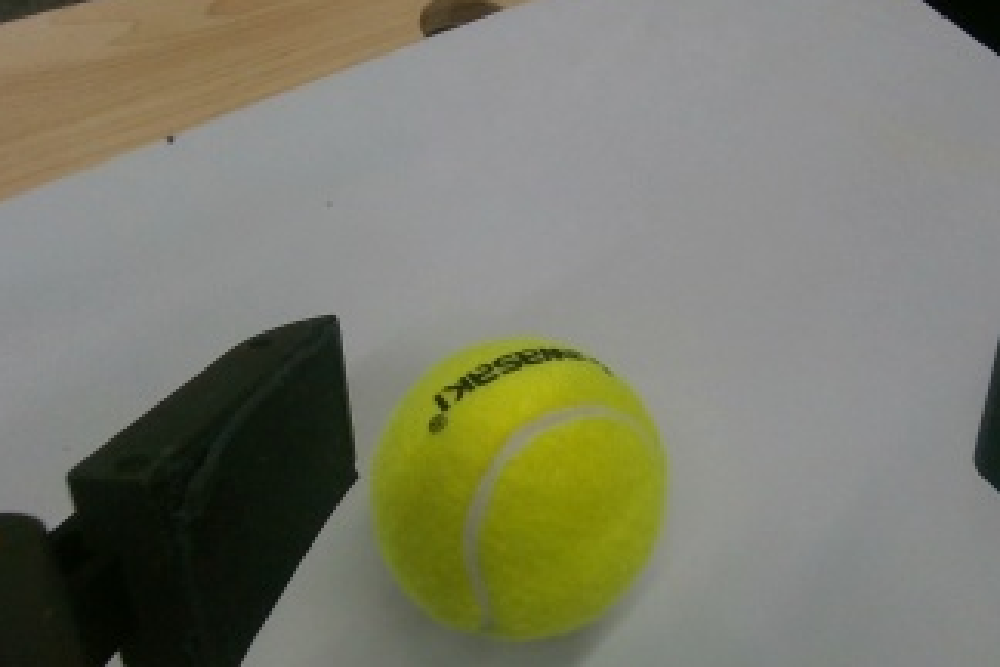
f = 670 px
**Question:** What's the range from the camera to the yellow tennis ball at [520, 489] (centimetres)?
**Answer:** Roughly 12.7 centimetres from the viewpoint.

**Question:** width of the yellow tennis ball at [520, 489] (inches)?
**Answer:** Roughly 2.5 inches.

